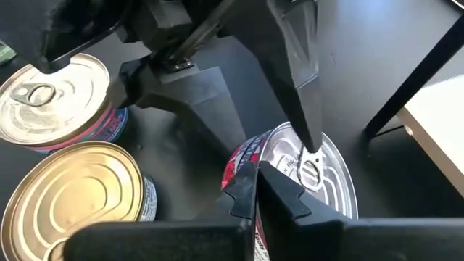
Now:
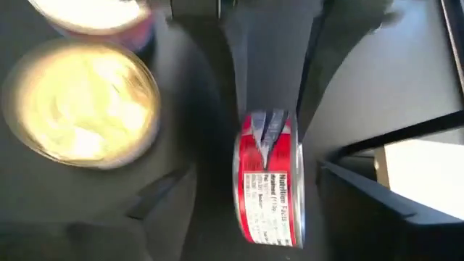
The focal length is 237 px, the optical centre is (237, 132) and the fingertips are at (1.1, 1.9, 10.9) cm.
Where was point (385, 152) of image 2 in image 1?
[408, 111]
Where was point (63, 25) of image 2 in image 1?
[40, 146]
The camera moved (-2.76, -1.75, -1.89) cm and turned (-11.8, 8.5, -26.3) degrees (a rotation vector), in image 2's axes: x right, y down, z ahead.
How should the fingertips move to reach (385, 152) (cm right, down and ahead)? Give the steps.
In image 1: (408, 111)
Lens distortion: small
Without the rotation = (408, 111) rotated by (11.8, -8.5, 26.3) degrees = (364, 132)
Disparity in x = 364 - 385 = -21 px
Pixels from centre = 364 - 237 = 127 px
Depth = (focal length * move right - pixels from centre * move ahead) / disparity = (237 * (-2.76) - 127 * (-1.89)) / (-21) = (-654.12 - (-240.03)) / (-21) = -414.09 / (-21) = 19.7 cm
Right of the camera = (x - centre x) * depth / focal length = (385 - 237) * 19.7 / 237 = 12.3 cm
Down from the camera = (y - centre y) * depth / focal length = (152 - 132) * 19.7 / 237 = 1.7 cm
Offset = (right, down, depth) - fingertips = (12.3, 1.7, 19.7) - (1.1, 1.9, 10.9) = (11.2, -0.2, 8.8) cm
Between the fingers? no
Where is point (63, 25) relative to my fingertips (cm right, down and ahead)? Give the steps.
In image 1: (40, 146)
Lens distortion: small
Without the rotation = (40, 146) rotated by (11.8, -8.5, 26.3) degrees = (-11, -21)
Disparity in x = -11 - 63 = -74 px
Pixels from centre = -11 - 237 = -248 px
Depth = (focal length * move right - pixels from centre * move ahead) / disparity = (237 * (-2.76) - (-248) * (-1.89)) / (-74) = (-654.12 - 468.72) / (-74) = -1122.84 / (-74) = 15.2 cm
Right of the camera = (x - centre x) * depth / focal length = (63 - 237) * 15.2 / 237 = -11.2 cm
Down from the camera = (y - centre y) * depth / focal length = (25 - 132) * 15.2 / 237 = -6.9 cm
Offset = (right, down, depth) - fingertips = (-11.2, -6.9, 15.2) - (1.1, 1.9, 10.9) = (-12.3, -8.8, 4.3) cm
Between the fingers? no
